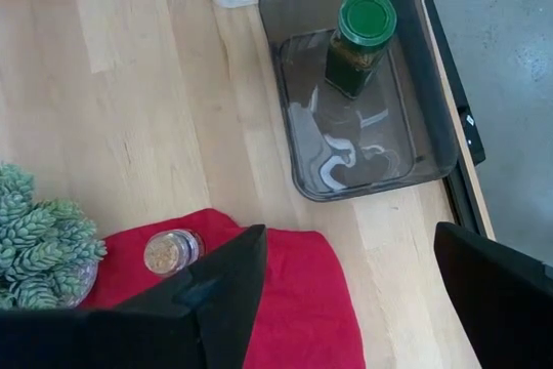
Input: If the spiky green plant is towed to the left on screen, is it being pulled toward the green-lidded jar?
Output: no
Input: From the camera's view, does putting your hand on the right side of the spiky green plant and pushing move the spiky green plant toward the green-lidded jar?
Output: no
